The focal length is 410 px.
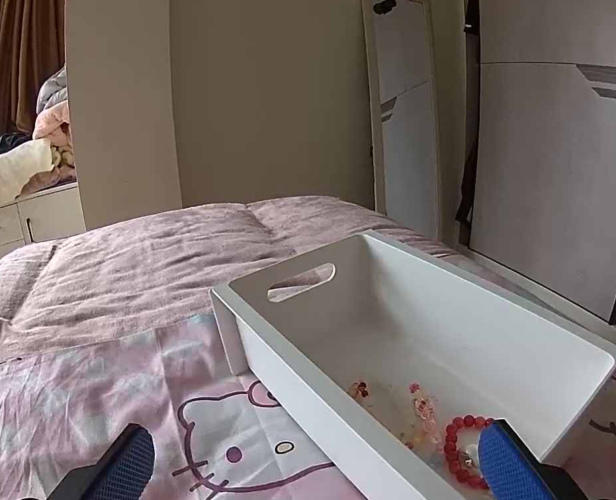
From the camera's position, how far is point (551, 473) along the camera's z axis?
7.2 centimetres

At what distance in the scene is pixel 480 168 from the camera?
188.0 cm

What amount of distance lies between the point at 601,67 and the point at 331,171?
4.023 feet

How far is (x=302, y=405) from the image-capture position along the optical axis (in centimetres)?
29.1

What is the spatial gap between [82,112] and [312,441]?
4.551ft

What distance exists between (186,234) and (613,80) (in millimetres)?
1530

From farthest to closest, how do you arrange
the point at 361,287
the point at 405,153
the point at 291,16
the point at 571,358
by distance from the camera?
the point at 405,153 > the point at 291,16 > the point at 361,287 > the point at 571,358

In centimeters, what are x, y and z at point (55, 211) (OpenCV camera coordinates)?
(-110.2, -21.0, 154.2)

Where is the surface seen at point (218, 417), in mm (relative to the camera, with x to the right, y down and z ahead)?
(-79, 144, 326)

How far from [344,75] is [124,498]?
1773mm

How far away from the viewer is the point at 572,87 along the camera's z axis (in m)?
1.280

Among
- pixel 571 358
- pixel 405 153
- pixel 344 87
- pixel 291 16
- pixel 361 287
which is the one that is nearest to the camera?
pixel 571 358

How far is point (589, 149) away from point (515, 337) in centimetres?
143.7

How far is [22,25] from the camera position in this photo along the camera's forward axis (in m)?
1.542

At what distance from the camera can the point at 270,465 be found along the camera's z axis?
10.93 inches

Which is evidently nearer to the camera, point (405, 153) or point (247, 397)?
point (247, 397)

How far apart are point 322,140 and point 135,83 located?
0.795 meters

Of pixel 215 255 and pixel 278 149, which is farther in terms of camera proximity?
pixel 278 149

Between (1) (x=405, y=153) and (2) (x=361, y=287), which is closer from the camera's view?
(2) (x=361, y=287)

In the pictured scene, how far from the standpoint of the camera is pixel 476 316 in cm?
32.1

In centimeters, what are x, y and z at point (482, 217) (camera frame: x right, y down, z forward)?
(87.7, -18.4, 193.4)

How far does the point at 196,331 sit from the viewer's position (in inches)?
17.60

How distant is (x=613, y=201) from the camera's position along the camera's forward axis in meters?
1.208
